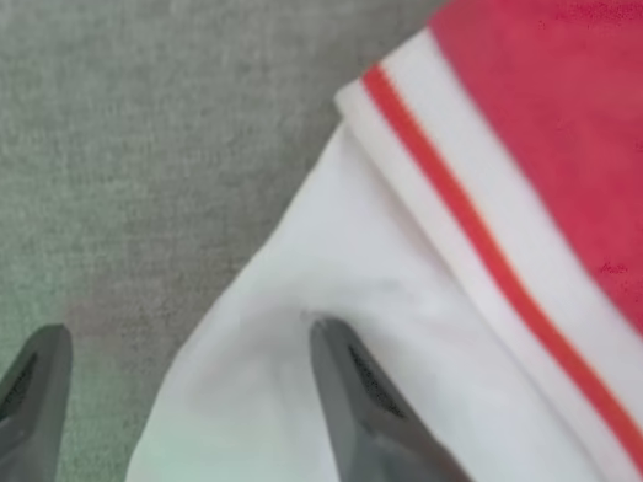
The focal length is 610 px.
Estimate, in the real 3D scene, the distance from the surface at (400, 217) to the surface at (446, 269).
1.2cm
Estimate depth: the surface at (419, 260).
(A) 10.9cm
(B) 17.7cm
(A) 10.9cm
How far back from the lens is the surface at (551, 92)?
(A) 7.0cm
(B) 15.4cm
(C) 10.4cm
(C) 10.4cm
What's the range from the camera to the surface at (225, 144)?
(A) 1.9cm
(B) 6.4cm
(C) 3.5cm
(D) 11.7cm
(D) 11.7cm
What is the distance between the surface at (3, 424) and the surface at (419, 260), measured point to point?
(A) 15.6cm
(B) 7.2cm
(B) 7.2cm
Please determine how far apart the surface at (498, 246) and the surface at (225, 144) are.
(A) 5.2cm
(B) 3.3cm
(A) 5.2cm
